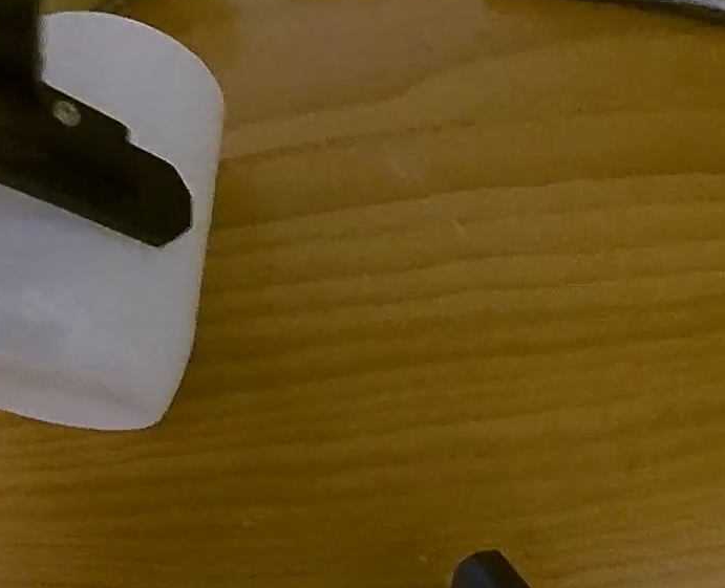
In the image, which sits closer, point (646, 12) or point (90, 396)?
point (90, 396)

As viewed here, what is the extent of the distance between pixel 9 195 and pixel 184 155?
4.1 cm

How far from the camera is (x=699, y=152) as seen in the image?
6.79 inches

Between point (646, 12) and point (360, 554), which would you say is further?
point (646, 12)

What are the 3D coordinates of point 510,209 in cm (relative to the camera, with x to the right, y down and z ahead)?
(4.0, -2.3, 17.0)

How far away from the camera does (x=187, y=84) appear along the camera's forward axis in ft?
0.480

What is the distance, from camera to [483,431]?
14.4cm

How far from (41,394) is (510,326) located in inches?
4.24

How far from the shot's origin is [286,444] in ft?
0.483

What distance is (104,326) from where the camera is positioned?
0.377 feet

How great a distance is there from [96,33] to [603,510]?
0.522 feet

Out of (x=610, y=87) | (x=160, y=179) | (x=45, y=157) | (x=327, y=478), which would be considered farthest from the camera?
(x=610, y=87)

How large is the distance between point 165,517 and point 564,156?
0.143 metres

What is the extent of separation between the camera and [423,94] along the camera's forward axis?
19.2 cm

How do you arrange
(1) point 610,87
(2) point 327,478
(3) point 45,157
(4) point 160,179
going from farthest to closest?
(1) point 610,87, (2) point 327,478, (4) point 160,179, (3) point 45,157

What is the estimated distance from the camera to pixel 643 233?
0.163 m

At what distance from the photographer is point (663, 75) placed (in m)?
0.187

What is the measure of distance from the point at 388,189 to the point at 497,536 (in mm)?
94

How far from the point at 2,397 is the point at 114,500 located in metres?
0.042

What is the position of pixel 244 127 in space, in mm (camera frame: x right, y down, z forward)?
(-34, -52, 195)

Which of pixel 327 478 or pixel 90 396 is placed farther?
pixel 327 478

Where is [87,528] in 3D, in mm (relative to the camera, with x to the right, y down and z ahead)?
(-66, 58, 142)

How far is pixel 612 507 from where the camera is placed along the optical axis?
0.436ft
